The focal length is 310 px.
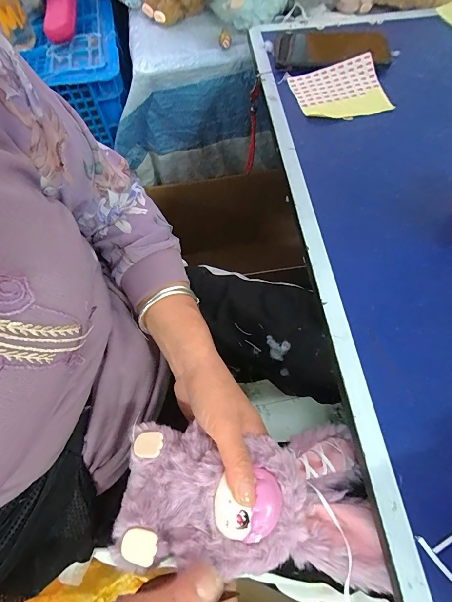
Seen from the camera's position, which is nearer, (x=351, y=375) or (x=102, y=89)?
(x=351, y=375)

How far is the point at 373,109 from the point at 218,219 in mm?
611

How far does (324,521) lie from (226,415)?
0.126m

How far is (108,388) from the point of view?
1.010ft

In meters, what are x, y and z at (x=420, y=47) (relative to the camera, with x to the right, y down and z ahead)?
(0.298, -0.390, 0.470)

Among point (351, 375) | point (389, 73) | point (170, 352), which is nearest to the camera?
point (351, 375)

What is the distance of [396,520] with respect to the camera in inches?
8.84

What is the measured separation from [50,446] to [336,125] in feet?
1.621

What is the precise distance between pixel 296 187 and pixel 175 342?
0.739 feet

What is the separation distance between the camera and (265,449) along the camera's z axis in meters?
0.265

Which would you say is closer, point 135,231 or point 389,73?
point 135,231

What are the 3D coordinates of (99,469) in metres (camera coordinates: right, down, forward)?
(-0.129, 0.172, 0.312)

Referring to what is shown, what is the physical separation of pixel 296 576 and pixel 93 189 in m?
0.401

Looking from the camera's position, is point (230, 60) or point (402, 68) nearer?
point (402, 68)

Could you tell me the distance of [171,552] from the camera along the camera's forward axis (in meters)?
0.223

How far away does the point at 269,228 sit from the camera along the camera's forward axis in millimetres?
926

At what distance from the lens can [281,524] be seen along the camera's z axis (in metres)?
0.236

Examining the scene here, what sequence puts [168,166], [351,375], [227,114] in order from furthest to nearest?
1. [168,166]
2. [227,114]
3. [351,375]

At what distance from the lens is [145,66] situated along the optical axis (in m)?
0.508

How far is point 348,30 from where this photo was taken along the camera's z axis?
1.674 feet

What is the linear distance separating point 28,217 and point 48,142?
0.069 m

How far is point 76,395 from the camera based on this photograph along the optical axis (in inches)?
11.13

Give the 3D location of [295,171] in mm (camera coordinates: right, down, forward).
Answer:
(84, -156, 370)
